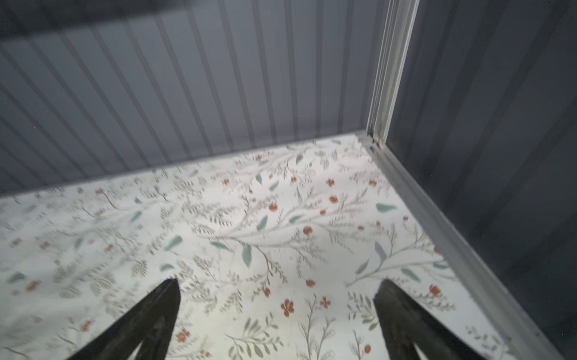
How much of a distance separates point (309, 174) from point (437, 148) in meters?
0.222

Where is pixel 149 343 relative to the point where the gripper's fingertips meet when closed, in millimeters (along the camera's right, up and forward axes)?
(-48, -10, -17)

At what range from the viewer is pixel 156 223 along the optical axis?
371 mm

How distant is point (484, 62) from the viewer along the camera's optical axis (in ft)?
0.819

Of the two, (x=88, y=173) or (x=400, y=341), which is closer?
(x=400, y=341)

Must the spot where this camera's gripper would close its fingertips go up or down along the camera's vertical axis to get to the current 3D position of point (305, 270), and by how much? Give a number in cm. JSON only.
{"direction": "down", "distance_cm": 7.1}

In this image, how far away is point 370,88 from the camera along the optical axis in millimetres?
462

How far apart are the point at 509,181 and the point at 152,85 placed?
0.591m

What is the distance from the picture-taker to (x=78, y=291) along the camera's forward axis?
0.299m

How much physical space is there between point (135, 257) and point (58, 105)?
0.360m

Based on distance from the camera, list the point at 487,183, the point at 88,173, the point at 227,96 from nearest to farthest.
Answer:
1. the point at 487,183
2. the point at 227,96
3. the point at 88,173

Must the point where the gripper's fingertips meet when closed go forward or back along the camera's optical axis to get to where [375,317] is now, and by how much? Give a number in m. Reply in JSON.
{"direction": "forward", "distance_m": 0.134}

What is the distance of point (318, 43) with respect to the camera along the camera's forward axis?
396 millimetres

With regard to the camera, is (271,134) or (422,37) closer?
(422,37)

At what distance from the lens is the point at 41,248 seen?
36.6 cm

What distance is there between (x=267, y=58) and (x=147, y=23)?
0.706ft

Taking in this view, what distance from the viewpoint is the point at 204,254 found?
314 mm

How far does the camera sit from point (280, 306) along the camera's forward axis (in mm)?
249

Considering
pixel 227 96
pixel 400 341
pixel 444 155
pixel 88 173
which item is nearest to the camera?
pixel 400 341

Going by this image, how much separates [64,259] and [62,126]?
28.5cm

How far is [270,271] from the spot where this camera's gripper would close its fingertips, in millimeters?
202

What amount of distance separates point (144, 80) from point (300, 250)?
0.428 m

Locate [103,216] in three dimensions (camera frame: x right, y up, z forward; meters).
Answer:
(-0.348, -0.076, 0.402)

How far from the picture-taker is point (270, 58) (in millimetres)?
405

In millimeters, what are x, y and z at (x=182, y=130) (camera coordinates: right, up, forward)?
(-228, 102, 483)

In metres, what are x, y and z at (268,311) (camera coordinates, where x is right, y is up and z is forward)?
(-0.011, -0.156, 0.247)

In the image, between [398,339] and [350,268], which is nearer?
[398,339]
